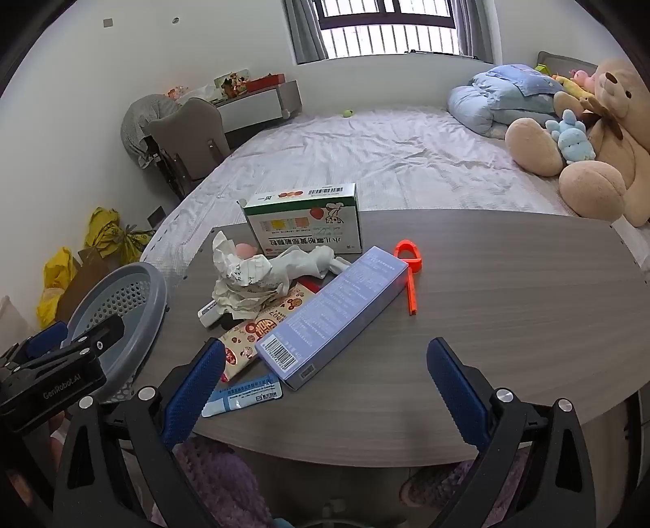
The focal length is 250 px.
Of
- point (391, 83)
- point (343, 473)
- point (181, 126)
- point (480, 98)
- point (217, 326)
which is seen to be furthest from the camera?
point (391, 83)

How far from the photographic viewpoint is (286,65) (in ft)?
4.039

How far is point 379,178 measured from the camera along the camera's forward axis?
1.996ft

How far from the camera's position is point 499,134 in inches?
30.65

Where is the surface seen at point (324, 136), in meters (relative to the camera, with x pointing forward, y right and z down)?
(0.970, -0.006, -0.616)

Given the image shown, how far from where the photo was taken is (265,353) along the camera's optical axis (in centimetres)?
19.0

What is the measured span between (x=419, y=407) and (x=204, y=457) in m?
0.429

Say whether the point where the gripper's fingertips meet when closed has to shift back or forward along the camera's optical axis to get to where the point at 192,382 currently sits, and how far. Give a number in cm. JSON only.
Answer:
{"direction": "back", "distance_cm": 5.3}

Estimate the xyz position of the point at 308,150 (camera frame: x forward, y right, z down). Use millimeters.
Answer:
(856, -68, -476)

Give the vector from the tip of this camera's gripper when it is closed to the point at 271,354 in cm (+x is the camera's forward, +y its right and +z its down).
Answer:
(6.0, -4.5, 2.5)

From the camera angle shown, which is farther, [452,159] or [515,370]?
[452,159]

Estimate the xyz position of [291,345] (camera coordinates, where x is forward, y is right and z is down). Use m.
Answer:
(0.192, -0.028, 0.054)

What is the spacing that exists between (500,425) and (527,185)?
778 mm

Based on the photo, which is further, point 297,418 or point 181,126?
point 181,126

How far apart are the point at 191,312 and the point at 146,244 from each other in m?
1.231

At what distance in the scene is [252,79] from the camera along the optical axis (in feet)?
4.273

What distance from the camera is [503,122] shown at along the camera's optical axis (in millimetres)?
745

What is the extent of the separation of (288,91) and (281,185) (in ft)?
3.313

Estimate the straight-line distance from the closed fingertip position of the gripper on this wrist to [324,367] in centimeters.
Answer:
8.8

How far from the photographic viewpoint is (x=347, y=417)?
0.173 meters

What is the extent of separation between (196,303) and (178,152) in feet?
4.281

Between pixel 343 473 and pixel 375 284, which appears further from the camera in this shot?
pixel 343 473

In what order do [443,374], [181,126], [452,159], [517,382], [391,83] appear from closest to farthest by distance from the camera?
[443,374]
[517,382]
[452,159]
[181,126]
[391,83]

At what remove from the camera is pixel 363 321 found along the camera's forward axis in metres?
0.214

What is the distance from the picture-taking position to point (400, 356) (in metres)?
0.200

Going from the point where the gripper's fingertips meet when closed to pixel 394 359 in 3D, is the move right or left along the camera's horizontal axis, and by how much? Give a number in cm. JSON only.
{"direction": "right", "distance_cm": 5.7}

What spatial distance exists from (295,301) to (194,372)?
17.4cm
